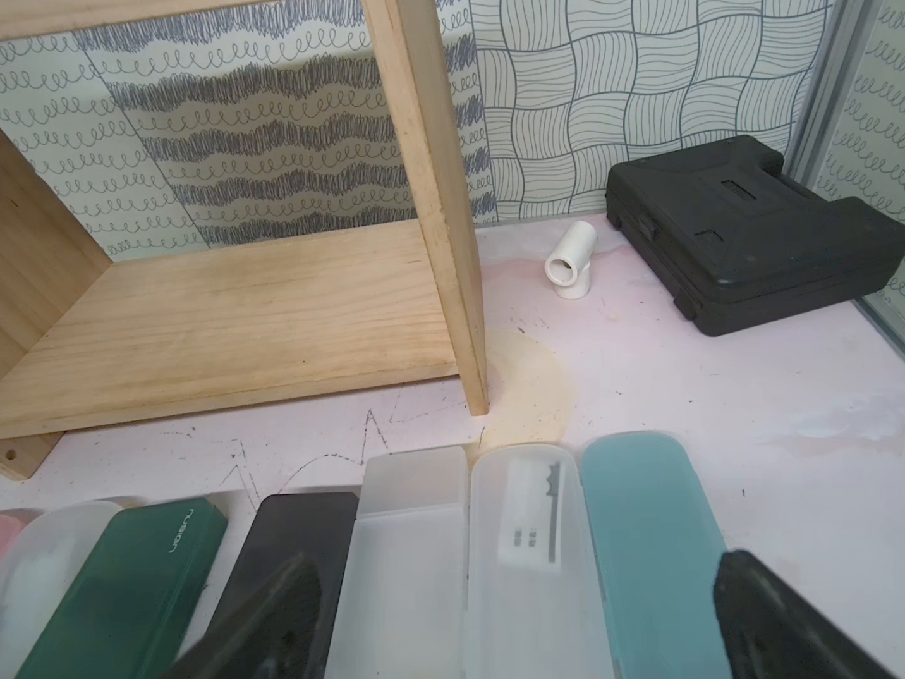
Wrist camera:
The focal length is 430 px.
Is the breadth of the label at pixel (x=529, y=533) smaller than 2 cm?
No.

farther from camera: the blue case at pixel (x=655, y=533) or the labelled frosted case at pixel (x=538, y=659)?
The blue case lies farther out.

